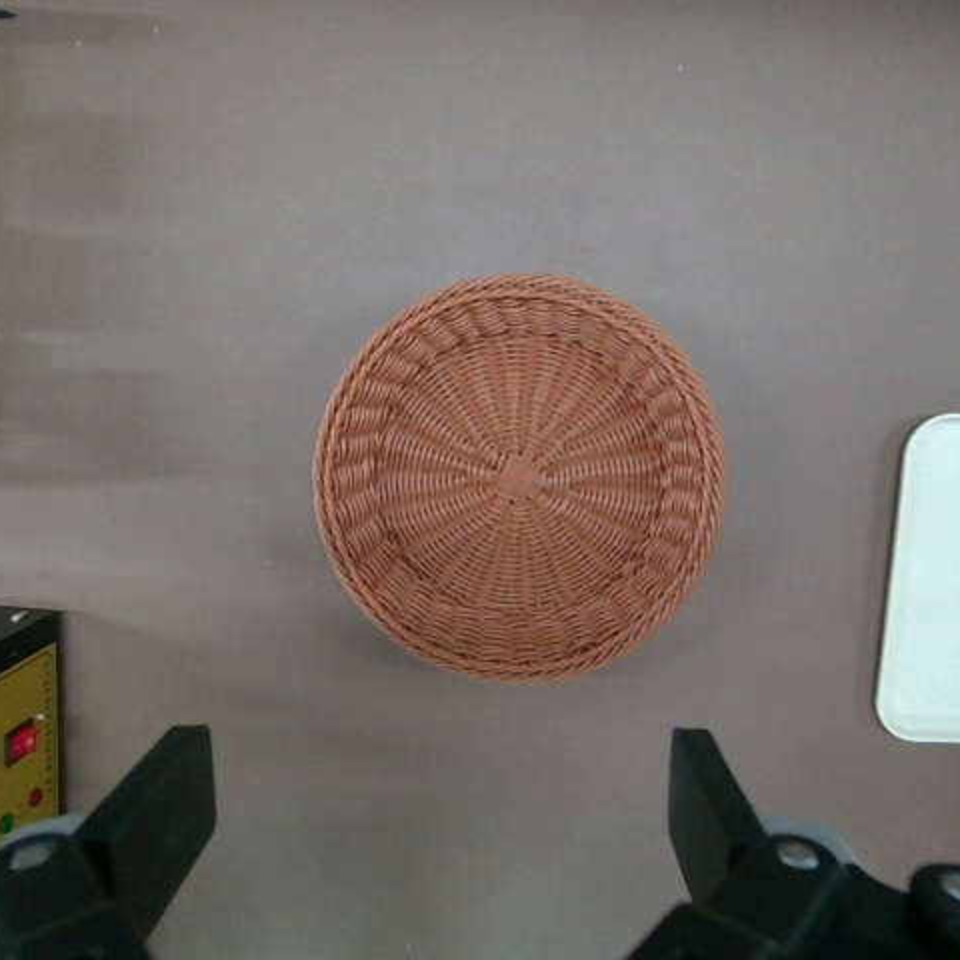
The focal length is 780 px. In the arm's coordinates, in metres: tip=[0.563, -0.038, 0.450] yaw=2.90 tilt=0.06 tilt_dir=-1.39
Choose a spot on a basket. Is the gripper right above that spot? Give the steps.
Basket: pixel (521, 475)
Going straight down, the gripper lands at: (500, 494)
Error right in the picture ≈ 0.016 m
Error up in the picture ≈ 0.015 m
Picture right, in the arm's axes = (cos(yaw), sin(yaw)) = (cos(2.90), sin(2.90)) = (-0.971, 0.239)
Picture up, in the arm's axes = (-sin(yaw), cos(yaw)) = (-0.239, -0.971)
Move = error right × picture right + error up × picture up = 0.016 × (-0.971, 0.239) + 0.015 × (-0.239, -0.971) = (-0.019, -0.011) m
New position = tip + move = (0.563, -0.038) + (-0.019, -0.011) = (0.544, -0.049) m
Distance to move = √((-0.019)² + (-0.011)²) = 0.022 m
Lined up (within 0.02 m)? 0.022 ≥ 0.02, so no
